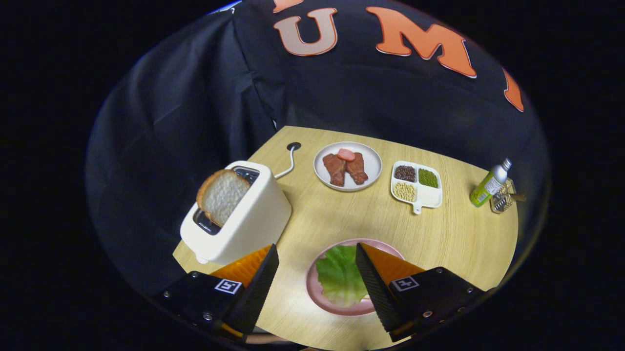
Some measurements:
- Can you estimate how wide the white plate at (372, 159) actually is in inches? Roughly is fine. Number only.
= 8
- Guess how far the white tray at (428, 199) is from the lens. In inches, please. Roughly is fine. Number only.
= 14
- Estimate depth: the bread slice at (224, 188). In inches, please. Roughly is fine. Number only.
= 9
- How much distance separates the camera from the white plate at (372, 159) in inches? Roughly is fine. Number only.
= 19
